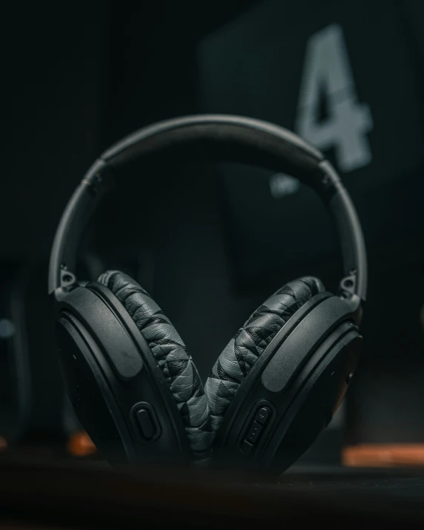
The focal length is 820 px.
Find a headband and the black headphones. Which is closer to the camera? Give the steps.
Headband: pixel (217, 147), depth ~ 48.0 cm
Black headphones: pixel (253, 364), depth ~ 39.0 cm
Compare the depths: 39.0 < 48.0
Closer to the camera: black headphones
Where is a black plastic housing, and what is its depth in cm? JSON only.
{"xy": [292, 388], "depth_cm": 38.3}
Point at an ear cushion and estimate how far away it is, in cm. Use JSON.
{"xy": [166, 356], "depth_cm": 39.0}
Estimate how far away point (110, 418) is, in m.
0.38
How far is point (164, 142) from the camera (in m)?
0.48
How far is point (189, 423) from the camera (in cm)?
38.4
